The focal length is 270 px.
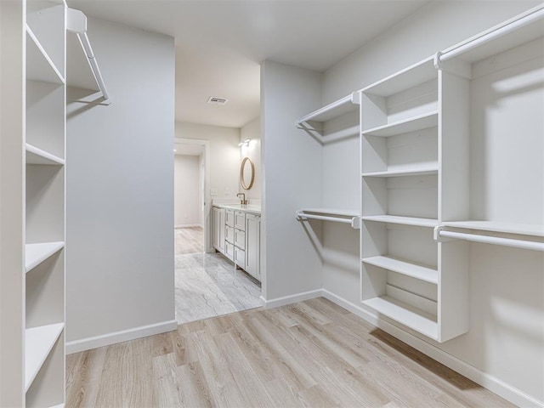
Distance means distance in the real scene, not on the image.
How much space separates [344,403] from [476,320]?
36.4 inches

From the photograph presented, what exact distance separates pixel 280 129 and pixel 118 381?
2.37 m

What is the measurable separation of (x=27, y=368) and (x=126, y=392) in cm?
84

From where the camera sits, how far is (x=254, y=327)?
229 centimetres

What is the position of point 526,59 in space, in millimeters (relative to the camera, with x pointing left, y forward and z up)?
(-1307, 1383, 739)

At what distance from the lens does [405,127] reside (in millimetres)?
1817

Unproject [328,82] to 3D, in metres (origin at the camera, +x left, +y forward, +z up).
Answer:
(-0.60, 2.87, 1.30)

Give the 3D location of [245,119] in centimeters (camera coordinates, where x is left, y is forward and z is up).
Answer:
(47, 473, 148)

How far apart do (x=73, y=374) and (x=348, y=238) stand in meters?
2.30

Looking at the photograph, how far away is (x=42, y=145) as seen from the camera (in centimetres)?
122

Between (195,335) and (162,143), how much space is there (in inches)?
62.4

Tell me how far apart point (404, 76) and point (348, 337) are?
1932 mm

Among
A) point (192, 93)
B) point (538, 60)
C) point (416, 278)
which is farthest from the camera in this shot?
point (192, 93)

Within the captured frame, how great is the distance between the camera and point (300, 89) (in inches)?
112

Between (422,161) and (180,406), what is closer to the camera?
(180,406)

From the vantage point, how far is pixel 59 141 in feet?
4.09

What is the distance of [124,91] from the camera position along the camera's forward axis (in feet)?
6.83

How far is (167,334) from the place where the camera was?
2.19m

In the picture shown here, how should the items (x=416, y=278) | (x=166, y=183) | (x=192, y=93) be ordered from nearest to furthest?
(x=416, y=278), (x=166, y=183), (x=192, y=93)

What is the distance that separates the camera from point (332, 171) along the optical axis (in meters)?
2.80

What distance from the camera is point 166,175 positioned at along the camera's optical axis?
2.24 meters

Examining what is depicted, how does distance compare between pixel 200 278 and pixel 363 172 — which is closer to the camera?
pixel 363 172
